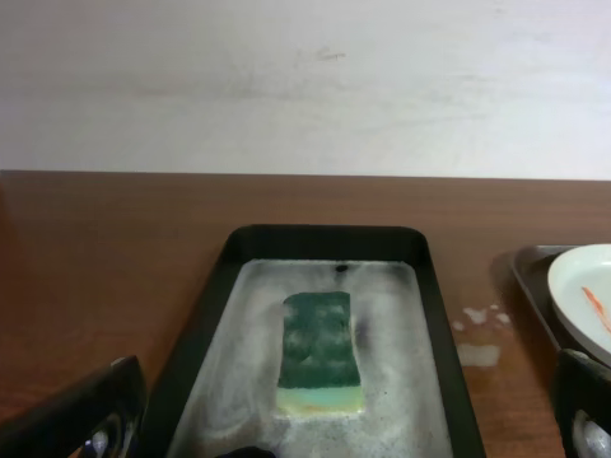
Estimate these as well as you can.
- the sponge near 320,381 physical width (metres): 0.048
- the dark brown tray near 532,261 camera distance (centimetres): 43.2
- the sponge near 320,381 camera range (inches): 10.3
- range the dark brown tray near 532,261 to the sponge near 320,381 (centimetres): 27.8
